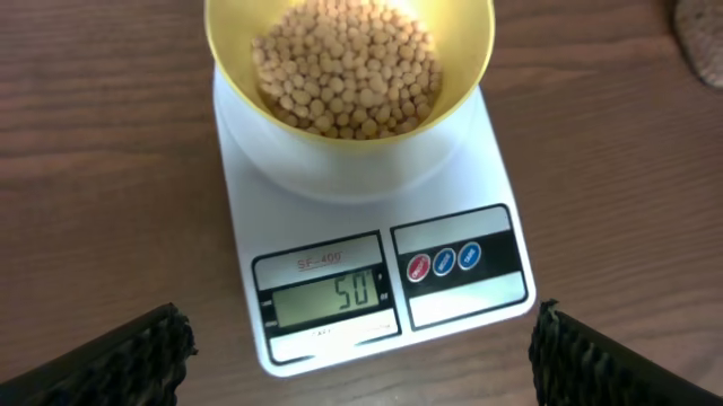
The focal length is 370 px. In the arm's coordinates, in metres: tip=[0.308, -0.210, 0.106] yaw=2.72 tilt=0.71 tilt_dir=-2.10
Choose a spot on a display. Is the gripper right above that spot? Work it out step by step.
Display: pixel (337, 294)
Spot straight below the gripper: (344, 316)
Gap right in the image ~ -0.005 m
Gap up in the image ~ 0.010 m
Image right, in the arm's axes = (cos(yaw), sin(yaw)) = (cos(2.72), sin(2.72)) = (-0.912, 0.409)
Image up, in the arm's axes = (-sin(yaw), cos(yaw)) = (-0.409, -0.912)
Move = gap right * image right + gap up * image up = -0.005 * (-0.912, 0.409) + 0.010 * (-0.409, -0.912) = (0.000, -0.011) m
Goal = tip + move = (0.308, -0.210) + (0.000, -0.011) = (0.308, -0.221) m
Distance to move = sqrt(0.000**2 + (-0.011)**2) = 0.011 m
Lined up (within 0.02 m)? 0.011 < 0.02, so yes
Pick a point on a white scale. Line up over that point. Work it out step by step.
White scale: pixel (380, 275)
Spot straight below the gripper: (344, 316)
Gap right in the image ~ 0.018 m
Gap up in the image ~ 0.020 m
Image right, in the arm's axes = (cos(yaw), sin(yaw)) = (cos(2.72), sin(2.72)) = (-0.912, 0.409)
Image up, in the arm's axes = (-sin(yaw), cos(yaw)) = (-0.409, -0.912)
Move = gap right * image right + gap up * image up = 0.018 * (-0.912, 0.409) + 0.020 * (-0.409, -0.912) = (-0.025, -0.011) m
Goal = tip + move = (0.308, -0.210) + (-0.025, -0.011) = (0.283, -0.221) m
Distance to move = sqrt((-0.025)**2 + (-0.011)**2) = 0.027 m
Lined up to begin with (within 0.02 m)? 0.027 >= 0.02, so no
